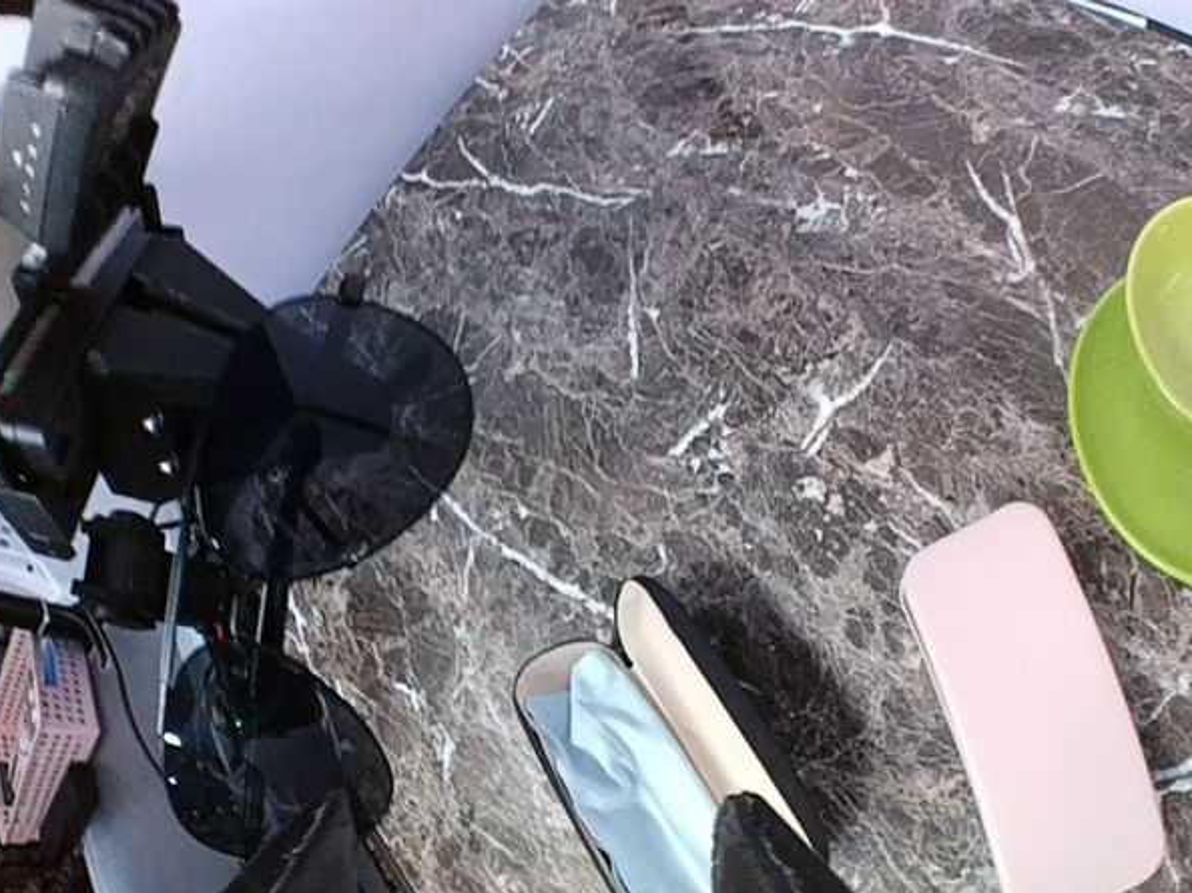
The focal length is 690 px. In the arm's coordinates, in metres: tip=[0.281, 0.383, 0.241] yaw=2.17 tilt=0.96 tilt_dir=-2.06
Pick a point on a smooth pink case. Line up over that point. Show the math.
Smooth pink case: pixel (994, 601)
Spot straight below the gripper: (820, 751)
Gap right in the image ≈ 0.082 m
Gap up in the image ≈ 0.051 m
Image right, in the arm's axes = (cos(yaw), sin(yaw)) = (cos(2.17), sin(2.17)) = (-0.564, 0.826)
Image up, in the arm's axes = (-sin(yaw), cos(yaw)) = (-0.826, -0.564)
Move = gap right × image right + gap up × image up = 0.082 × (-0.564, 0.826) + 0.051 × (-0.826, -0.564) = (-0.088, 0.039) m
New position = tip + move = (0.281, 0.383) + (-0.088, 0.039) = (0.193, 0.422) m
Length of the move = √((-0.088)² + 0.039²) = 0.096 m
Lined up before moving (within 0.02 m)? 0.096 ≥ 0.02, so no
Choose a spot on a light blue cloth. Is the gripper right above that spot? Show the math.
Light blue cloth: pixel (641, 801)
Spot straight below the gripper: (820, 751)
Gap right in the image ≈ -0.081 m
Gap up in the image ≈ -0.019 m
Image right, in the arm's axes = (cos(yaw), sin(yaw)) = (cos(2.17), sin(2.17)) = (-0.564, 0.826)
Image up, in the arm's axes = (-sin(yaw), cos(yaw)) = (-0.826, -0.564)
Move = gap right × image right + gap up × image up = -0.081 × (-0.564, 0.826) + (-0.019) × (-0.826, -0.564) = (0.061, -0.056) m
New position = tip + move = (0.281, 0.383) + (0.061, -0.056) = (0.342, 0.327) m
Length of the move = √(0.061² + (-0.056)²) = 0.083 m
Lined up (within 0.02 m)? 0.083 ≥ 0.02, so no
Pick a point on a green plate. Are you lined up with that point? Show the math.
Green plate: pixel (1122, 480)
Spot straight below the gripper: (820, 751)
Gap right in the image ≈ 0.154 m
Gap up in the image ≈ 0.092 m
Image right, in the arm's axes = (cos(yaw), sin(yaw)) = (cos(2.17), sin(2.17)) = (-0.564, 0.826)
Image up, in the arm's axes = (-sin(yaw), cos(yaw)) = (-0.826, -0.564)
Move = gap right × image right + gap up × image up = 0.154 × (-0.564, 0.826) + 0.092 × (-0.826, -0.564) = (-0.163, 0.075) m
New position = tip + move = (0.281, 0.383) + (-0.163, 0.075) = (0.118, 0.458) m
Length of the move = √((-0.163)² + 0.075²) = 0.179 m
Lined up (within 0.02 m)? 0.179 ≥ 0.02, so no
